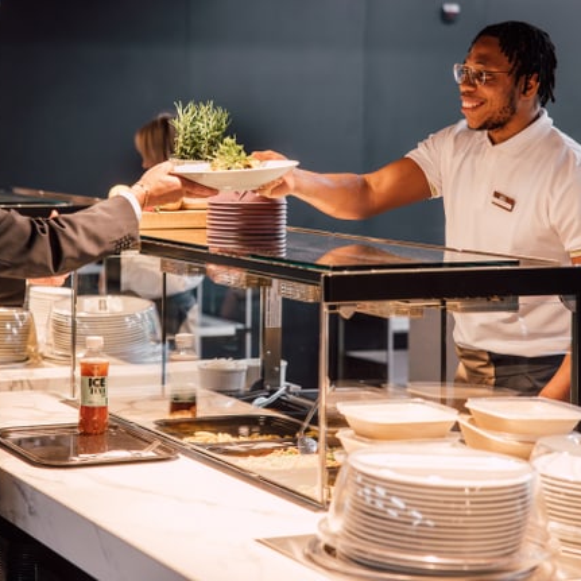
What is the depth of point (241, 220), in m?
2.57
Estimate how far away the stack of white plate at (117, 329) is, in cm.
314.1
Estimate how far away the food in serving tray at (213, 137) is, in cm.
277.9
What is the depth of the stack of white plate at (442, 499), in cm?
174.2
